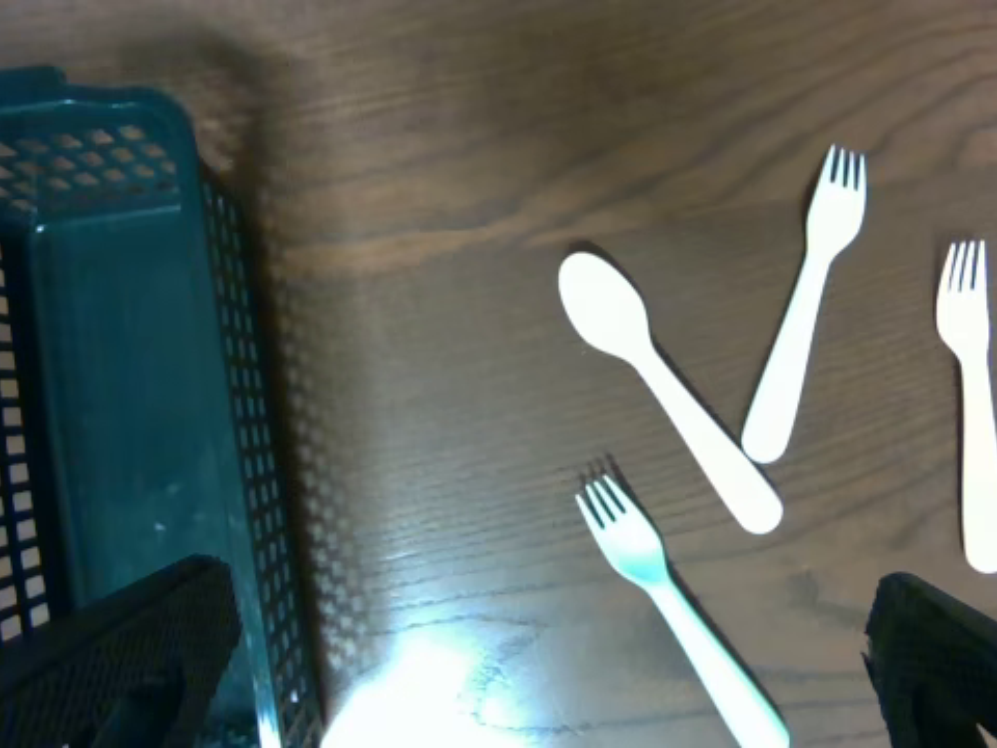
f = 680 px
Work out where to send the fingers, relative to themselves, to reach the white fork at (836, 210). Tell me briefly. Estimate: 13.8 cm right, 0.7 cm up and 25.6 cm forward.
How far am I from the green basket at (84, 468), measured at the fingertips? Tell me briefly. 30.2 cm from the fingertips.
How far ahead of your fingertips is the white spoon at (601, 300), counting only the way the gripper faces? Tell me briefly. Close to 23.0 cm.
How far laterally do the gripper fingers have to travel to be aligned with the white spoon? Tell me briefly. Something like 2.4 cm right.
